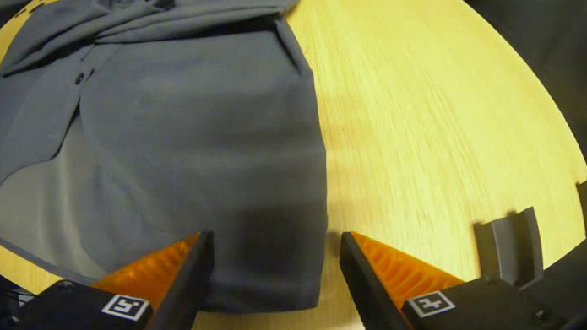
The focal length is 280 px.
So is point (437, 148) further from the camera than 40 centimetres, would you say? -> no
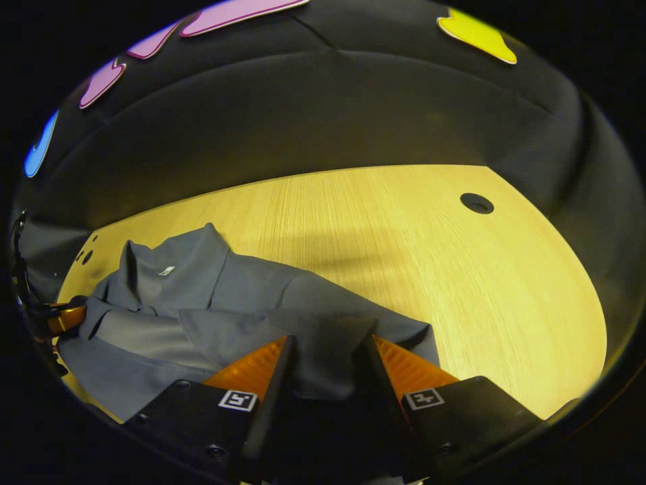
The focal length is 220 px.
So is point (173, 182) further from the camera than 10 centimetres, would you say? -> yes
